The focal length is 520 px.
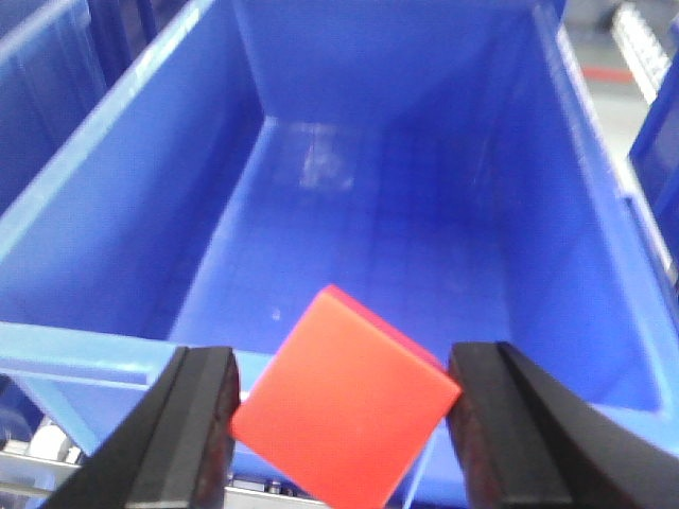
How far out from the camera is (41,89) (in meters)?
0.490

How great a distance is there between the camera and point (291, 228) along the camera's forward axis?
1.747ft

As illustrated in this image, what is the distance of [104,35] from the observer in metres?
0.599

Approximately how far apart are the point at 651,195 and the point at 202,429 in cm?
62.6

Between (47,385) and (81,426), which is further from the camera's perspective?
(81,426)

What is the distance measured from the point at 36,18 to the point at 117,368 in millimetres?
396

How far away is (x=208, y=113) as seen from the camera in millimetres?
542

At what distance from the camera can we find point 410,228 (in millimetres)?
537

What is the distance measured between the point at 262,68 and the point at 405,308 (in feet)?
1.143

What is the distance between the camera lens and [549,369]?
14.15 inches

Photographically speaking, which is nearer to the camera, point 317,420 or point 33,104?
point 317,420

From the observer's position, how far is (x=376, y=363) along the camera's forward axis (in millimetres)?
102

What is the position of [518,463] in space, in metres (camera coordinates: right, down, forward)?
(0.026, 0.033, 0.076)

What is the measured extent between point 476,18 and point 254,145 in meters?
0.287

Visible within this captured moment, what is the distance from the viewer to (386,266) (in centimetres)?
49.8

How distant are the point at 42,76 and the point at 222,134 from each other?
0.177 meters

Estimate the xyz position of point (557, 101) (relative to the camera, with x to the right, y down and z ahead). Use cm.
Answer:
(17.5, -10.8, 42.2)

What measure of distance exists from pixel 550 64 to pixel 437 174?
7.06 inches

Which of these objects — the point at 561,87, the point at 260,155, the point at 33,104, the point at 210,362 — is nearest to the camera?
the point at 210,362

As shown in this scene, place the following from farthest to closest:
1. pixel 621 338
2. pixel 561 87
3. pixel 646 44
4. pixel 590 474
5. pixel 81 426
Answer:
pixel 646 44, pixel 561 87, pixel 81 426, pixel 621 338, pixel 590 474

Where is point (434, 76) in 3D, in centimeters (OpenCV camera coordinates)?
(11.0, -18.4, 60.5)

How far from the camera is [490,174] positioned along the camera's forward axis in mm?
605

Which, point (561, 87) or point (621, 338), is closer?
point (621, 338)
